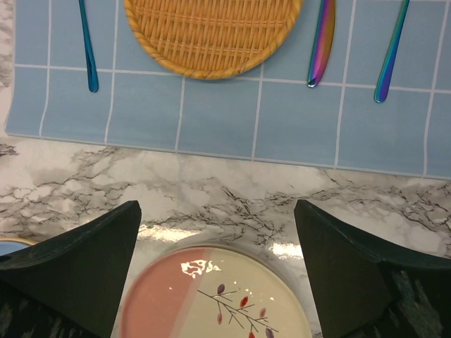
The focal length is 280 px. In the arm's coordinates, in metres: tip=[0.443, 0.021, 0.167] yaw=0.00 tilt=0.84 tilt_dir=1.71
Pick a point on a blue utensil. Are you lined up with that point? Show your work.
Blue utensil: pixel (93, 80)
Going straight down, the gripper lands at: (242, 182)
Gap right in the image ≈ -0.168 m
Gap up in the image ≈ 0.117 m
Image right, in the arm's axes = (cos(yaw), sin(yaw)) = (cos(0.00), sin(0.00)) = (1.000, 0.000)
Image up, in the arm's axes = (-sin(yaw), cos(yaw)) = (0.000, 1.000)
Move = gap right * image right + gap up * image up = -0.168 * (1.000, 0.000) + 0.117 * (0.000, 1.000) = (-0.168, 0.117) m
Target = tip + move = (0.443, 0.021) + (-0.168, 0.117) = (0.275, 0.138) m
Distance to move = sqrt((-0.168)^2 + 0.117^2) = 0.205 m
Lined up (within 0.02 m)? 0.205 >= 0.02, so no
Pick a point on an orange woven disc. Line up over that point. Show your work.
Orange woven disc: pixel (202, 39)
Going straight down, the gripper lands at: (242, 182)
Gap right in the image ≈ -0.037 m
Gap up in the image ≈ 0.147 m
Image right, in the arm's axes = (cos(yaw), sin(yaw)) = (cos(0.00), sin(0.00)) = (1.000, 0.000)
Image up, in the arm's axes = (-sin(yaw), cos(yaw)) = (0.000, 1.000)
Move = gap right * image right + gap up * image up = -0.037 * (1.000, 0.000) + 0.147 * (0.000, 1.000) = (-0.037, 0.147) m
Target = tip + move = (0.443, 0.021) + (-0.037, 0.147) = (0.406, 0.168) m
Distance to move = sqrt((-0.037)^2 + 0.147^2) = 0.152 m
Lined up before moving (within 0.02 m)? 0.152 >= 0.02, so no
